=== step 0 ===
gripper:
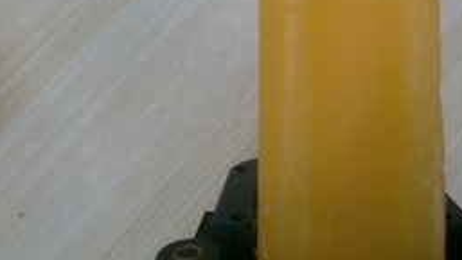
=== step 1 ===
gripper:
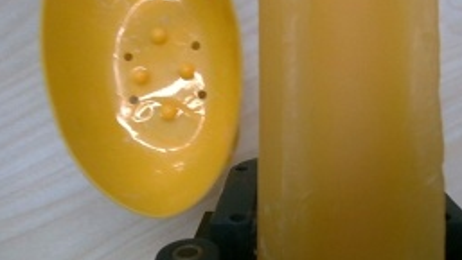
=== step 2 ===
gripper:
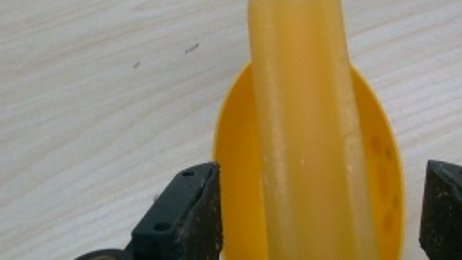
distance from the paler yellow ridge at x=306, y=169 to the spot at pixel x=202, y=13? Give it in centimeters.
The distance of the paler yellow ridge at x=306, y=169 from the spot at pixel x=202, y=13 is about 16.1 centimetres.
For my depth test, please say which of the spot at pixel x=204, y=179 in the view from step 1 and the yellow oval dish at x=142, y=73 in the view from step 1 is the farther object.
Given the spot at pixel x=204, y=179 in the view from step 1 and the yellow oval dish at x=142, y=73 in the view from step 1, the farther one from the lens is the yellow oval dish at x=142, y=73 in the view from step 1.
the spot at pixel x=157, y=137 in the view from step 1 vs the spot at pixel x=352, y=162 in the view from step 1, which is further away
Comparing the spot at pixel x=352, y=162 in the view from step 1 and the spot at pixel x=157, y=137 in the view from step 1, the more distant object is the spot at pixel x=157, y=137 in the view from step 1.
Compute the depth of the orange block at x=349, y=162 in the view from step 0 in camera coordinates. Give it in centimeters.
The orange block at x=349, y=162 in the view from step 0 lies at roughly 6.2 centimetres from the camera.
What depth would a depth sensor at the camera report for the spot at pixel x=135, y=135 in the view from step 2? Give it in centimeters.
The photo places the spot at pixel x=135, y=135 in the view from step 2 at a depth of 23.0 centimetres.
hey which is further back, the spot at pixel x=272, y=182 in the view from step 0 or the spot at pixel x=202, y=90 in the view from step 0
Measured from the camera, the farther of the spot at pixel x=272, y=182 in the view from step 0 and the spot at pixel x=202, y=90 in the view from step 0 is the spot at pixel x=202, y=90 in the view from step 0.
